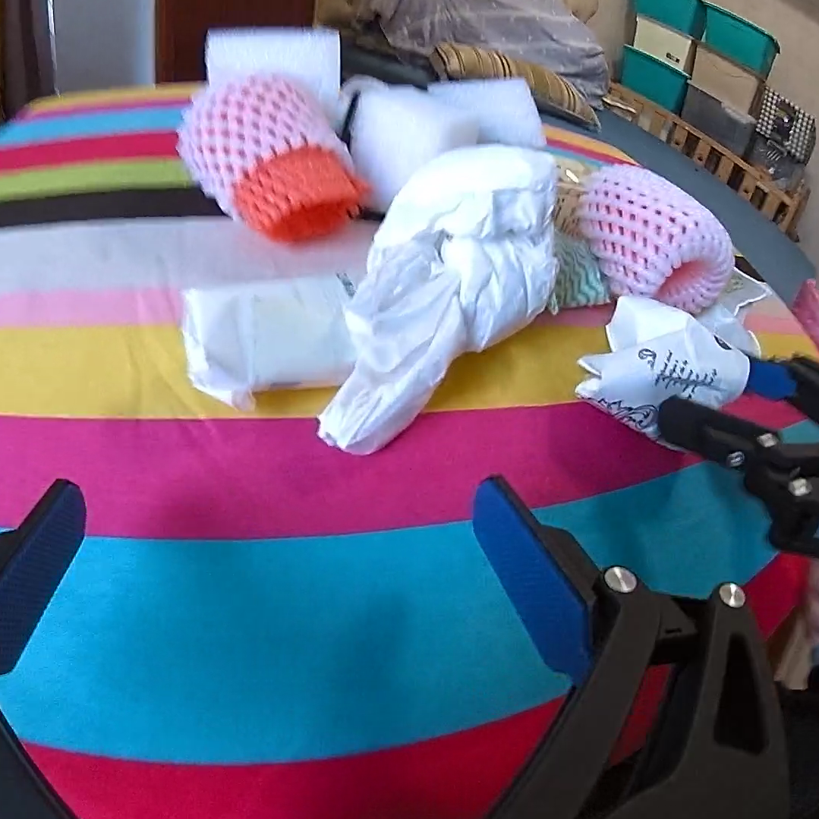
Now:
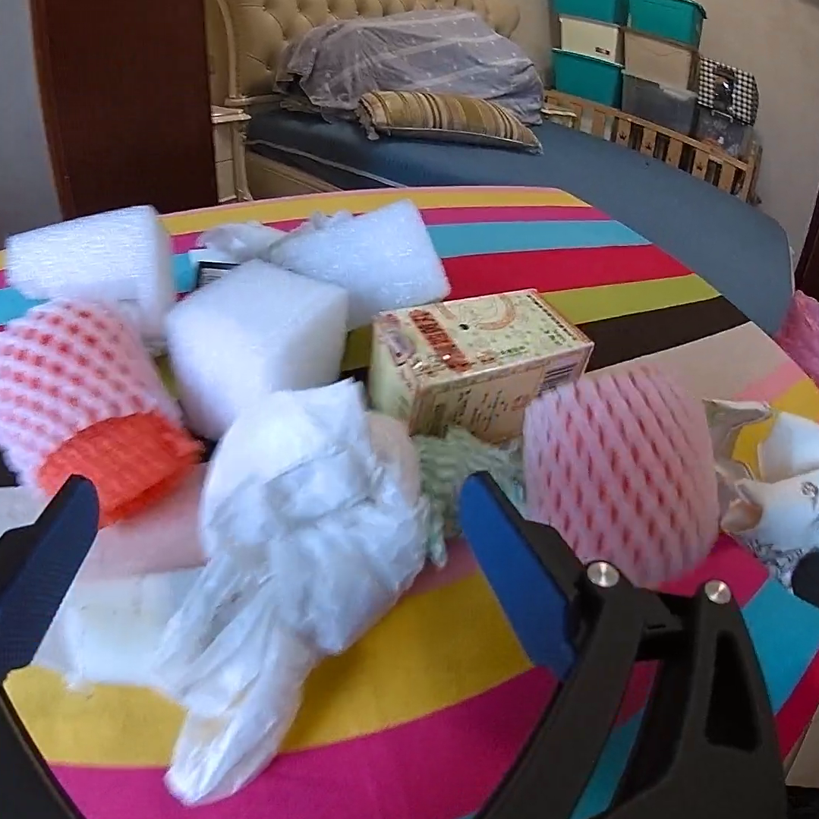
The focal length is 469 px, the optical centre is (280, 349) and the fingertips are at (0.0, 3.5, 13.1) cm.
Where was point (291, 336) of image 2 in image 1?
[450, 125]
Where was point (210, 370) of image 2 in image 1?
[385, 140]
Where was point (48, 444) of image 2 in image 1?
[247, 164]
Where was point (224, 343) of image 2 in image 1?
[401, 118]
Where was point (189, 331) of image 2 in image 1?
[369, 110]
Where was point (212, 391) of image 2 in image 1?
[381, 163]
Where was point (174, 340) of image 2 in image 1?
[354, 117]
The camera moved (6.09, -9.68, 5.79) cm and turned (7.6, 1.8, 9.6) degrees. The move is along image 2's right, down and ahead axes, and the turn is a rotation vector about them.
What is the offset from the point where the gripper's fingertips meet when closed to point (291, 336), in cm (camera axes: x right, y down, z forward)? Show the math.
In image 1: (450, 125)
Lens distortion: too large to triangulate
Estimated depth ~ 17.5 cm
Right of the camera = (x - centre x) * depth / focal length = (291 - 280) * 17.5 / 469 = 0.4 cm
Down from the camera = (y - centre y) * depth / focal length = (336 - 349) * 17.5 / 469 = -0.5 cm
From the fingertips = (right, down, depth) - fingertips = (0.4, -0.5, 17.5) - (0.0, 3.5, 13.1) = (0.4, -4.0, 4.4) cm
Between the fingers? no
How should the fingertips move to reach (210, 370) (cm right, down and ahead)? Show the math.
In image 1: (385, 140)
Lens distortion: too large to triangulate
Estimated depth ~ 18.6 cm
Right of the camera = (x - centre x) * depth / focal length = (210 - 280) * 18.6 / 469 = -2.8 cm
Down from the camera = (y - centre y) * depth / focal length = (370 - 349) * 18.6 / 469 = 0.8 cm
From the fingertips = (right, down, depth) - fingertips = (-2.8, 0.8, 18.6) - (0.0, 3.5, 13.1) = (-2.8, -2.7, 5.5) cm
Between the fingers? no
